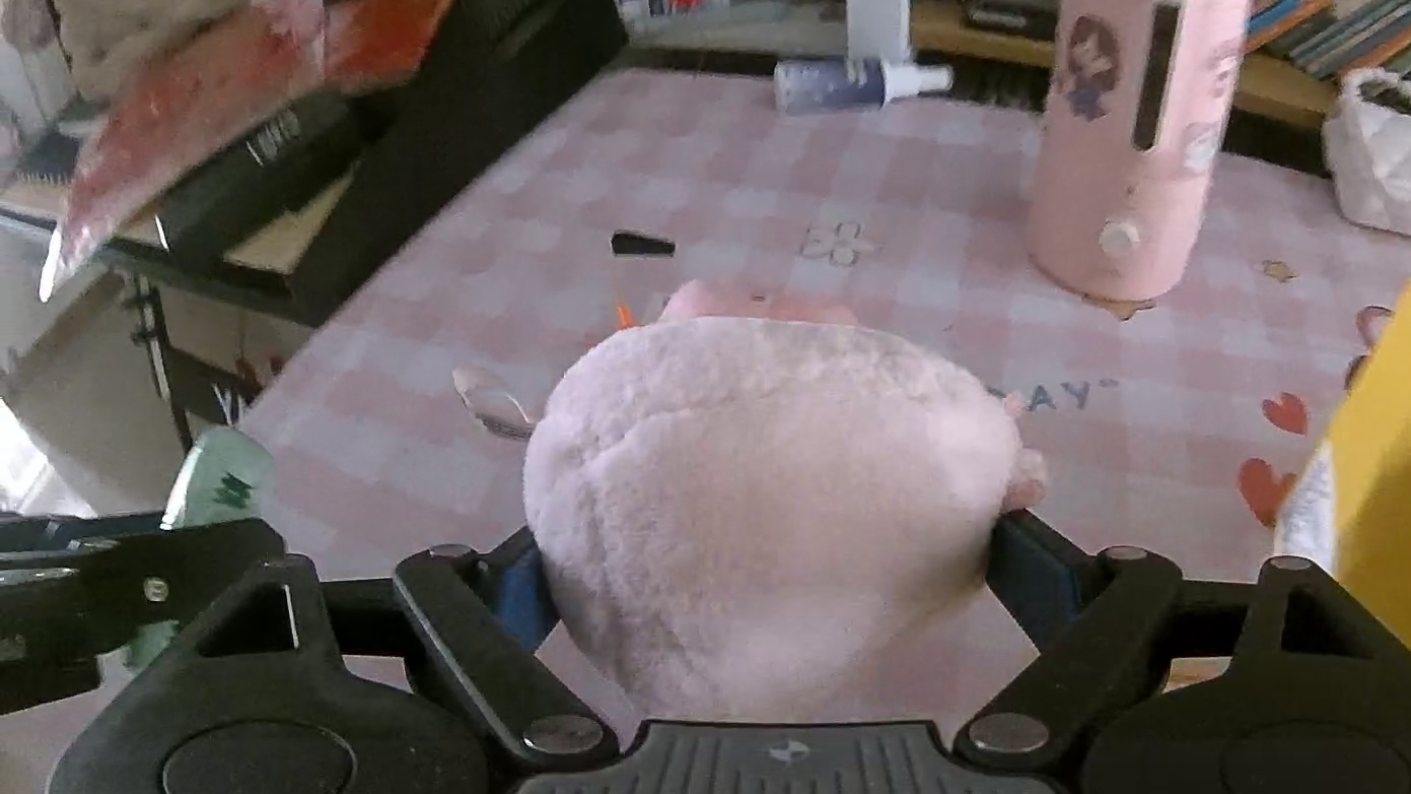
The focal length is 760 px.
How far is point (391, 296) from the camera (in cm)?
36.6
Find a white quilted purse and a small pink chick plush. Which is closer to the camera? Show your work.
White quilted purse: pixel (1406, 174), depth: about 34.1 cm
Small pink chick plush: pixel (758, 490), depth: about 9.4 cm
Depths: 9.4 < 34.1
Closer: small pink chick plush
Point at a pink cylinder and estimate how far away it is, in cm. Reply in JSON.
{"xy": [1152, 4], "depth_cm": 23.8}
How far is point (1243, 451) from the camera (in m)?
0.266
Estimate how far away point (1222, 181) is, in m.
0.413
